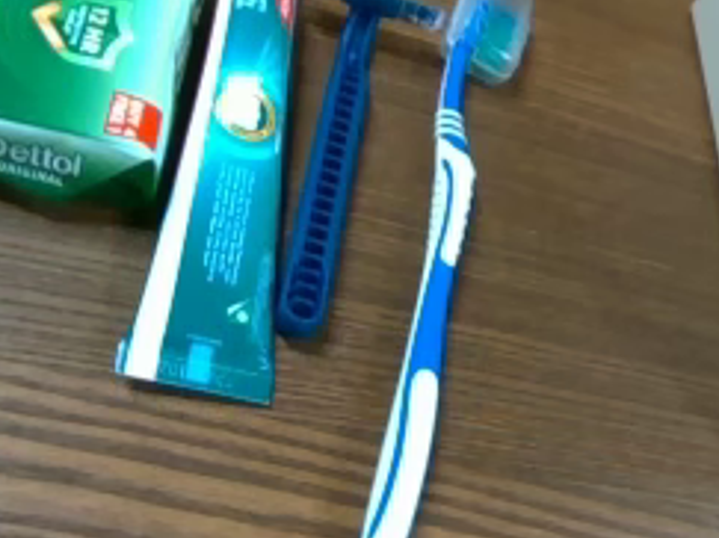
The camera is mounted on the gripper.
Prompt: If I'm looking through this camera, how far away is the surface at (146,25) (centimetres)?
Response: approx. 22.6 cm

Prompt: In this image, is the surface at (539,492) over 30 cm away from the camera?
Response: no

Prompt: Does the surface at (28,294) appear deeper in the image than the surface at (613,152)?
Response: no

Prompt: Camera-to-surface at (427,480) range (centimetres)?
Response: approx. 22.5 cm

